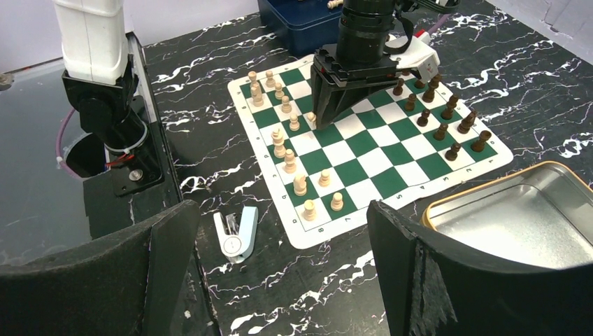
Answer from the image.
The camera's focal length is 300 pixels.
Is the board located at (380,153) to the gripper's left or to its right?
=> right
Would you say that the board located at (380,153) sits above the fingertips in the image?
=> yes
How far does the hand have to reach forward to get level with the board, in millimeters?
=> approximately 214 mm
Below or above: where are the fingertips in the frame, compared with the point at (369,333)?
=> above
